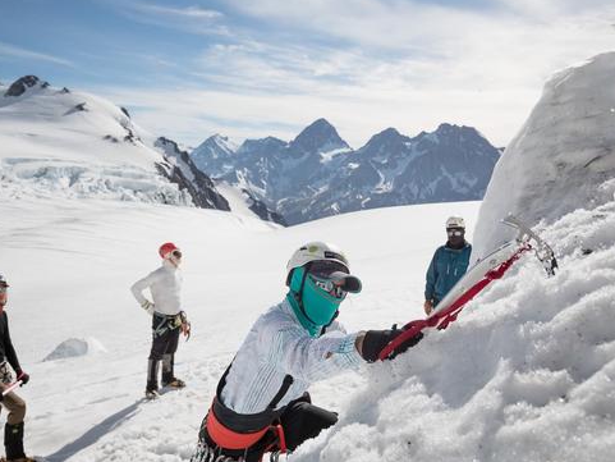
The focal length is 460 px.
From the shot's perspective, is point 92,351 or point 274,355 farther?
point 92,351

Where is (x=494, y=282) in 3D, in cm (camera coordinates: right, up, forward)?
(130, -36, 315)

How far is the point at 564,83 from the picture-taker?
4.88m

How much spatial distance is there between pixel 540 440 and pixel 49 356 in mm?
13950

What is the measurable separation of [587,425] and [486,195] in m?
4.48

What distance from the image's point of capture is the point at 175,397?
800 centimetres

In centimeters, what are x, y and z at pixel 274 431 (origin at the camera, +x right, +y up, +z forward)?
(-29, -177, 400)

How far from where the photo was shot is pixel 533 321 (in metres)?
2.17

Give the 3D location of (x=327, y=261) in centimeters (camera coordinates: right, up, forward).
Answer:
(15, -23, 333)

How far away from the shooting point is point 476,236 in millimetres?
5613

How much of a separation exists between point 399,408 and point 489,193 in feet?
13.2

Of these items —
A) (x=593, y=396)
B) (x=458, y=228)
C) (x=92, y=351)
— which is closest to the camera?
(x=593, y=396)

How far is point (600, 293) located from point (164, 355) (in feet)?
25.4

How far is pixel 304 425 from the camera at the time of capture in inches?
157

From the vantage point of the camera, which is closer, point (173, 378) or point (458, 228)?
point (458, 228)

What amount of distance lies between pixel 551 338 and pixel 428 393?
2.25ft

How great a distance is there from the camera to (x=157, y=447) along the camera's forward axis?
604 centimetres

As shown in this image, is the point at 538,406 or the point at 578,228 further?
the point at 578,228

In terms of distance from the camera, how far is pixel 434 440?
6.47 ft

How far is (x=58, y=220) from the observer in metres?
36.0

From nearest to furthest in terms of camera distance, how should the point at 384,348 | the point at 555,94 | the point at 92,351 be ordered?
1. the point at 384,348
2. the point at 555,94
3. the point at 92,351

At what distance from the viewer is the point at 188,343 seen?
12.6 meters

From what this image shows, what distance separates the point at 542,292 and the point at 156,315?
7.50 m
